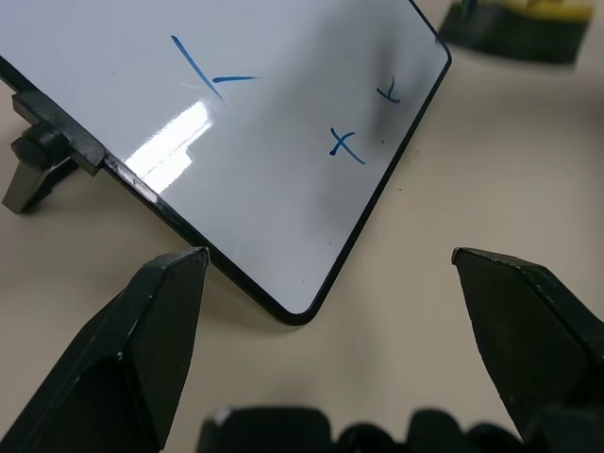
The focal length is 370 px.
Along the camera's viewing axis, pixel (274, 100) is 152 mm out.
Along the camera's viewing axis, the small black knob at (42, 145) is 98 mm out.
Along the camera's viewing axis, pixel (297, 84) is 163 mm out.
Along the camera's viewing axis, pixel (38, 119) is 101 mm out.
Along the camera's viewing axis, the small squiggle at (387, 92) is 200 mm out.
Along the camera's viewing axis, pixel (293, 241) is 139 mm out.
